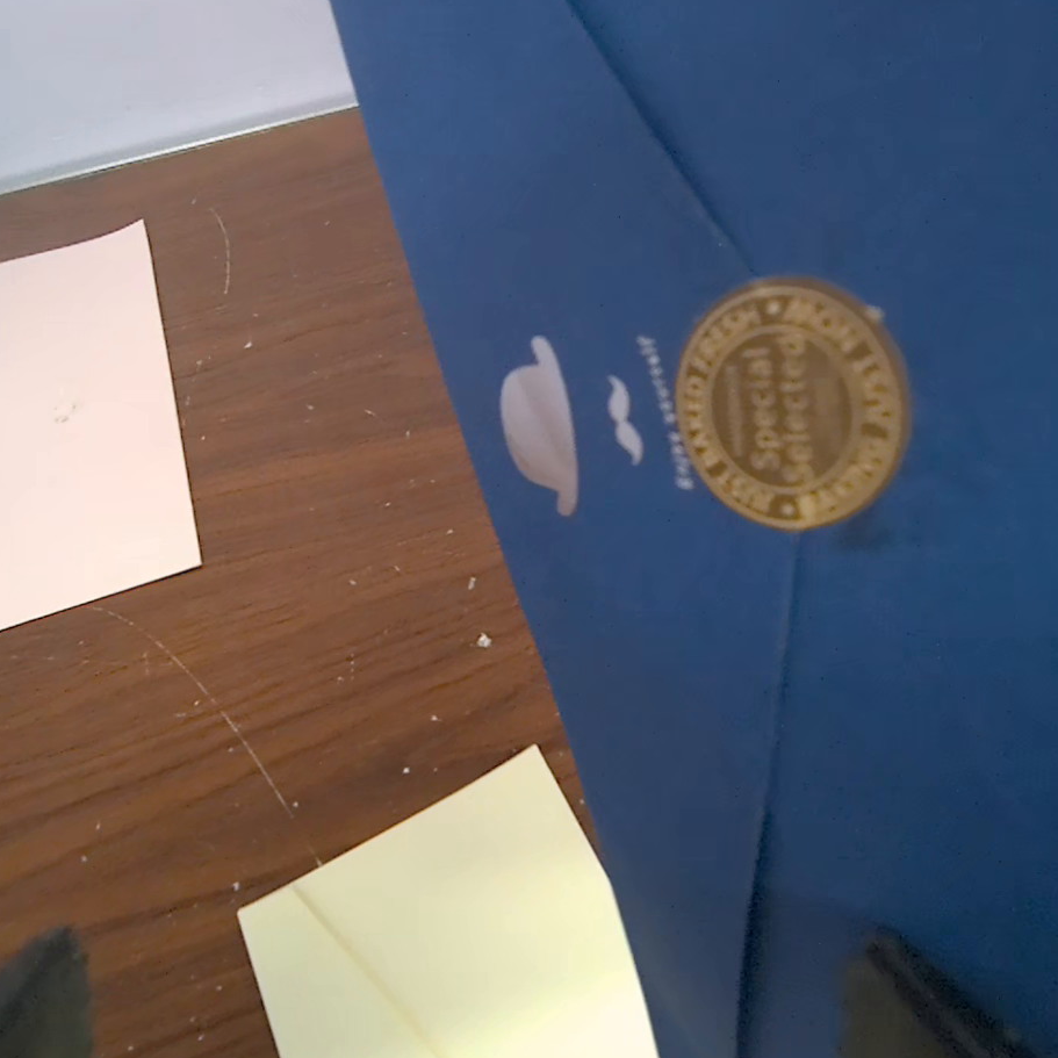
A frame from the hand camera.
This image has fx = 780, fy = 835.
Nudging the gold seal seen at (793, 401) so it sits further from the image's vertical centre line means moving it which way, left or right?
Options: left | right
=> right
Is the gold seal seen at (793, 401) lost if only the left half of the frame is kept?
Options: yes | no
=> yes
